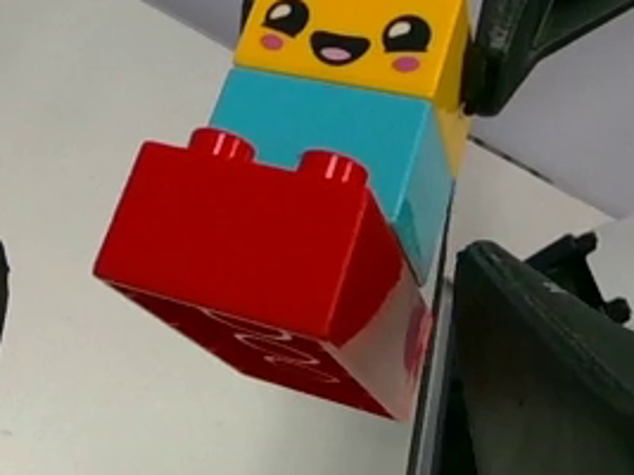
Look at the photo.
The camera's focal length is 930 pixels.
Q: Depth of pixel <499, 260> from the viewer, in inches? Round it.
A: 5 inches.
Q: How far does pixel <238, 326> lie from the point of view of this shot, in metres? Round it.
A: 0.12 metres.
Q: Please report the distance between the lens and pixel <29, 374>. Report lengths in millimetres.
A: 498 millimetres.
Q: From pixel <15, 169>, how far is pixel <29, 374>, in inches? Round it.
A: 6 inches.
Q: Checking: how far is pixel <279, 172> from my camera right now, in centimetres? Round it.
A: 11 centimetres.
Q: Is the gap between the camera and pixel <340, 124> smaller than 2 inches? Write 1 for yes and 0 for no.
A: 0
